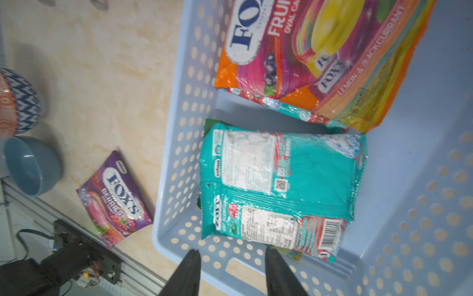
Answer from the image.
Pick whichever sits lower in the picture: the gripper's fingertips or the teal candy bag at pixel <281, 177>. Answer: the gripper's fingertips
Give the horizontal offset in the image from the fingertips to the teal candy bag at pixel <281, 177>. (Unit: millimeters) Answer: right 46 mm
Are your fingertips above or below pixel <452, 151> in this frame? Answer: below
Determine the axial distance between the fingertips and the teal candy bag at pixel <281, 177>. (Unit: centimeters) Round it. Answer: ~7 cm
